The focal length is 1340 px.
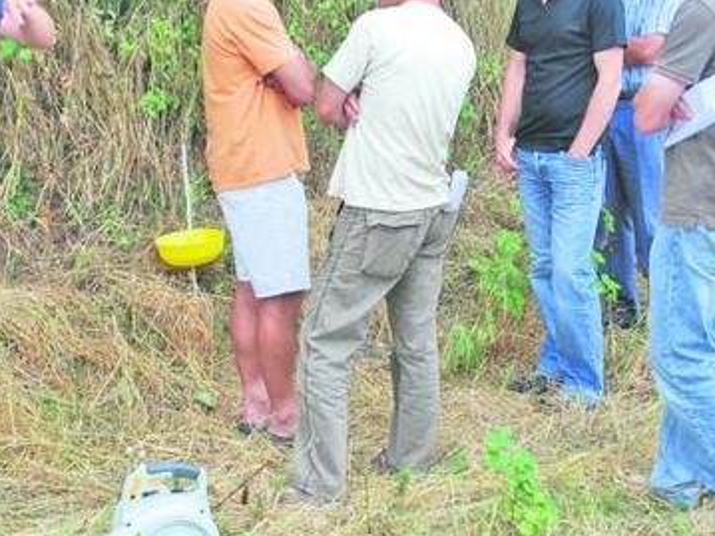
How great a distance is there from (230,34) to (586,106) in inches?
58.9

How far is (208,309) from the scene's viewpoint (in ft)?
18.9

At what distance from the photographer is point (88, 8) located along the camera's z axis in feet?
19.7

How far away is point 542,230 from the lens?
5.51m

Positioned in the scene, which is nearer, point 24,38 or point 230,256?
point 24,38

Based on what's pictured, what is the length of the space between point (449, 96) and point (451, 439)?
1.40 m

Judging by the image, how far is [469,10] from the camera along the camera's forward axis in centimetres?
703

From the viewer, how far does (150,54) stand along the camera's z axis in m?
6.12

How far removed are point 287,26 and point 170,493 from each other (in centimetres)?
309

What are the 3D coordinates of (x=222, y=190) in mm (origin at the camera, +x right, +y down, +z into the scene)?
(-498, -286, 4913)

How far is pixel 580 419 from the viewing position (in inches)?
208

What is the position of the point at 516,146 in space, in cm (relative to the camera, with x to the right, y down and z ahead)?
(66, -50, 552)

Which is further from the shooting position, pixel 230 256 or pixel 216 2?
pixel 230 256

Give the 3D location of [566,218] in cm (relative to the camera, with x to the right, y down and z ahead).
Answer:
(84, -20, 535)

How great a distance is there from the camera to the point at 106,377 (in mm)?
5339

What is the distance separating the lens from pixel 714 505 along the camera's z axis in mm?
4375

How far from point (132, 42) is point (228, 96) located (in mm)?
1400

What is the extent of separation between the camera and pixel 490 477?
461 cm

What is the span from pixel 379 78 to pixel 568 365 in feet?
5.60

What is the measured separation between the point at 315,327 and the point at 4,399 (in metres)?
1.28

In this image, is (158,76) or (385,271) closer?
(385,271)
